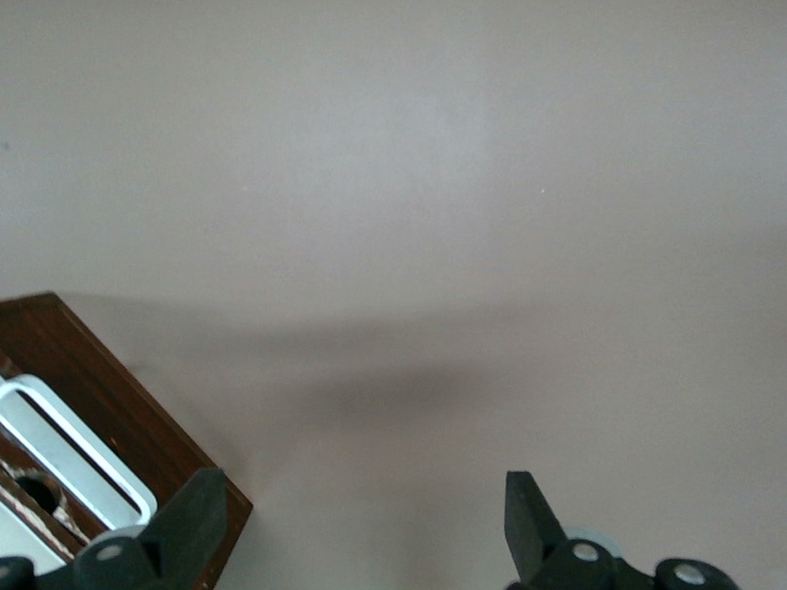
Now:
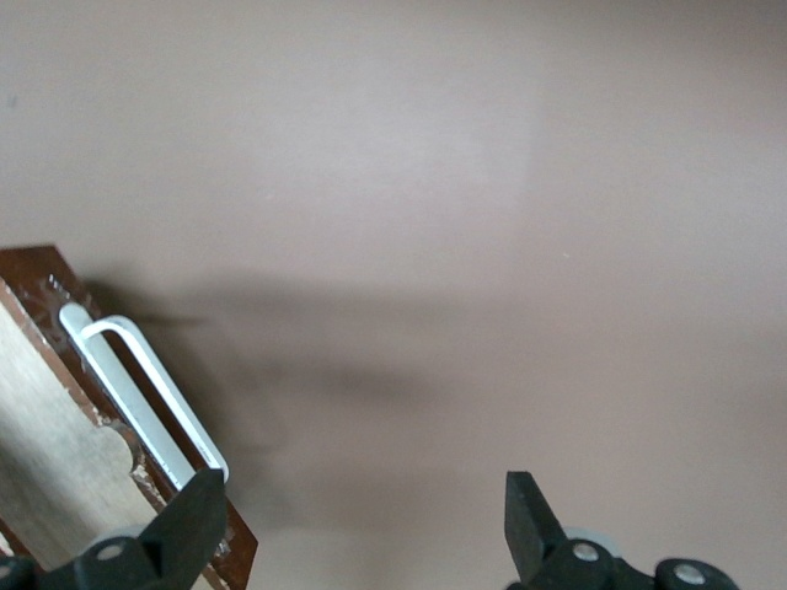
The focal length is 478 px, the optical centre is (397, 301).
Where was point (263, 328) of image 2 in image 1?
[265, 311]
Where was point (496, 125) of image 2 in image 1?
[448, 72]
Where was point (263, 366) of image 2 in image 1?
[272, 348]
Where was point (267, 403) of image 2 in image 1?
[283, 383]
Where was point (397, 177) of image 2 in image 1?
[363, 142]
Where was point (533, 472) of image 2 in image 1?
[557, 414]
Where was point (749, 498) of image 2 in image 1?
out of view
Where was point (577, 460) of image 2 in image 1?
[600, 394]
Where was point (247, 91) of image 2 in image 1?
[208, 89]
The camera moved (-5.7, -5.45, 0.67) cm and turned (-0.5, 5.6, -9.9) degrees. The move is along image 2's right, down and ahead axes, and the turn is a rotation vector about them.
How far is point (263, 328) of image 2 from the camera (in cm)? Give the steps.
Match in image 1: (265, 311)
Lens distortion: small
Without the rotation = (265, 311) rotated by (0.5, -5.6, 9.9) degrees = (214, 279)
Shift in x = 214 - 263 = -49 px
Pixels from centre = 214 - 397 = -183 px
Depth = (focal length × move right - pixels from centre × move ahead) / shift = (478 × (-5.7) - (-183) × 0.67) / (-49) = (-2724.6 - (-122.61)) / (-49) = -2601.99 / (-49) = 53.1 cm
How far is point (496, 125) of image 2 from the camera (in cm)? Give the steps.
Match in image 1: (448, 72)
Lens distortion: small
Without the rotation = (448, 72) rotated by (0.5, -5.6, 9.9) degrees = (440, 77)
Shift in x = 440 - 496 = -56 px
Pixels from centre = 440 - 397 = 43 px
Depth = (focal length × move right - pixels from centre × move ahead) / shift = (478 × (-5.7) - 43 × 0.67) / (-56) = (-2724.6 - 28.81) / (-56) = -2753.41 / (-56) = 49.2 cm
